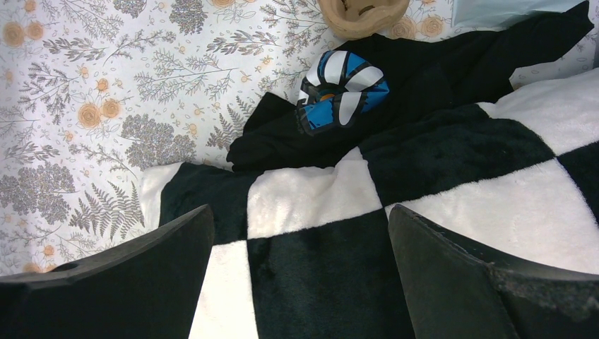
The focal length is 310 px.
<question>Can you estimate how far the checked blanket at x=424, y=176 is from the surface at x=172, y=183? Reply in plain English.</question>
<answer>They're about 32.0 centimeters apart.</answer>
<question>does the surface at x=141, y=199 exceed 27 centimeters in distance from the camera
Return a boolean.</question>
<answer>True</answer>
<question>Please tell me the depth of the checked blanket at x=424, y=176 as seen from the camera. Reply in plain English.</question>
<answer>The camera is 27.9 centimeters from the checked blanket at x=424, y=176.</answer>
<question>What is the direct line distance between the surface at x=141, y=199 and the surface at x=352, y=241? Reply in plain English.</question>
<answer>They're about 34.0 centimeters apart.</answer>
